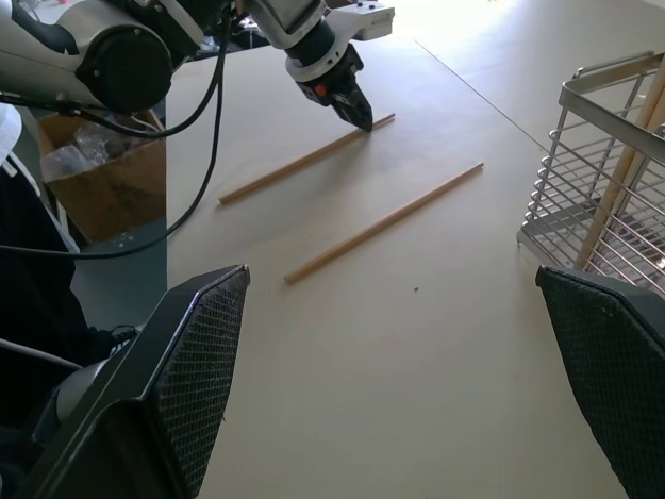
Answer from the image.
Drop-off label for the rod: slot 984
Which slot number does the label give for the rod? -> The label gives slot 984.
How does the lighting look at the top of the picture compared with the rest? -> The top right of the table is brighter and looks washed out, while the rest is more evenly lit.
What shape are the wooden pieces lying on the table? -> They are long, thin, straight rods.
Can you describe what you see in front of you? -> I see a pale tabletop with two thin wooden rods lying on it and a metal wire basket with at least one more rod on the right. Another robot arm reaches in from the upper left, with its gripper at one of the rods. My own dark gripper fingers are at the lower left and right, and a cardboard box sits beyond the table on the left.
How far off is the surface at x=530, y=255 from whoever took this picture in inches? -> 13.7 inches or so.
